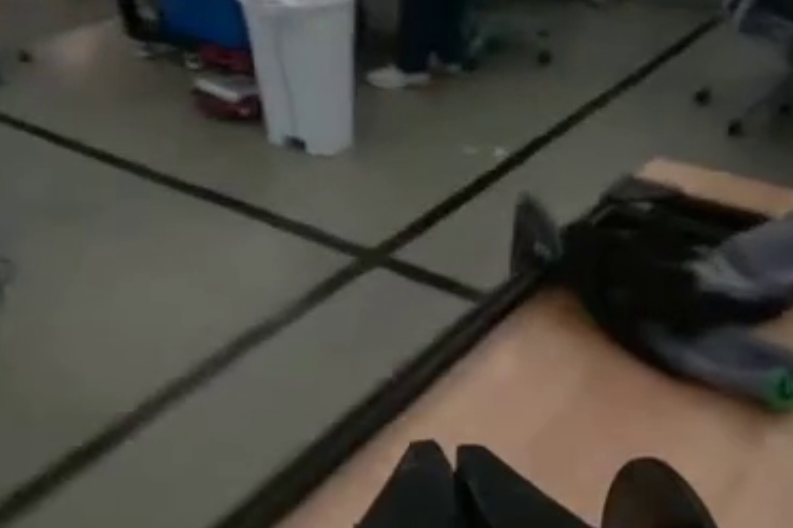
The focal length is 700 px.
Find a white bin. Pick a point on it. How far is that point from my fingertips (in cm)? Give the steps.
Where the fingertips would meet: at (461, 479), depth ≈ 11.0 cm
White bin: at (298, 3), depth ≈ 238.0 cm
Ahead = object depth - fingertip depth = 238.0 - 11.0 = 227.0 cm
Right of the fingertips ≈ -34.7 cm
Down from the fingertips ≈ -123.3 cm
Total distance = sqrt(ahead^2 + right^2 + down^2) = sqrt(227.0^2 + (-34.7)^2 + (-123.3)^2) = 260.6 cm
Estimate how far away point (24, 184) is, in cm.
266.2
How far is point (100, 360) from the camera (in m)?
1.804
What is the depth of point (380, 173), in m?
2.617
